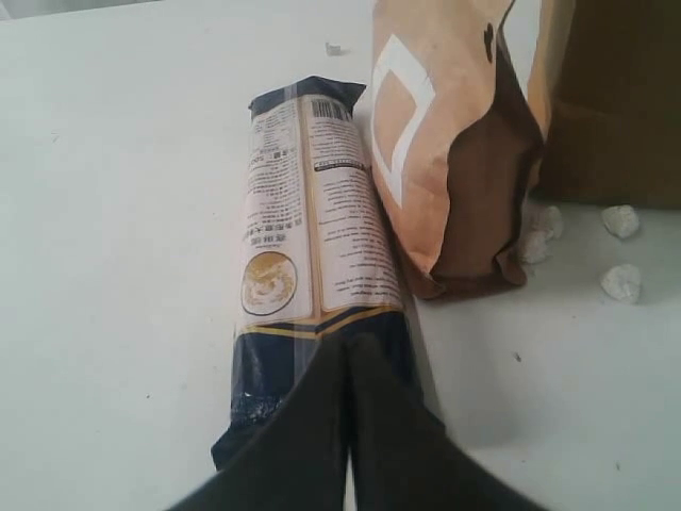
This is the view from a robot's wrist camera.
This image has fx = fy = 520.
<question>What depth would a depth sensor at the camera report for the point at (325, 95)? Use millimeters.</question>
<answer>392 mm</answer>
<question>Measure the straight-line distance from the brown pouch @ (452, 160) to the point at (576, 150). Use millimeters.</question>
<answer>98 mm</answer>
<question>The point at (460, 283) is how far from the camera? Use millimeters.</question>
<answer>276 mm</answer>
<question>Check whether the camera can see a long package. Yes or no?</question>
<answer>yes</answer>
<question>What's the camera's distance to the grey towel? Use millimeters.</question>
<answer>I can't see the grey towel here.</answer>
